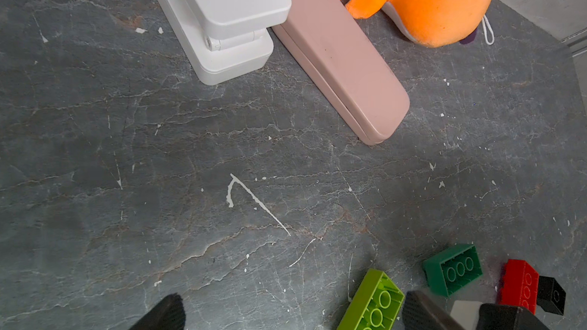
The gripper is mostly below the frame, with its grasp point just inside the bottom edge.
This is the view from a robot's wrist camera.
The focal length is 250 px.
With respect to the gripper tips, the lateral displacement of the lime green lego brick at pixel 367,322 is 6 cm right.
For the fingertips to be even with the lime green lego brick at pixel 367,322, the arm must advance 7 cm.
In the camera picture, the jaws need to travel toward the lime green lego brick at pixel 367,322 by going down.
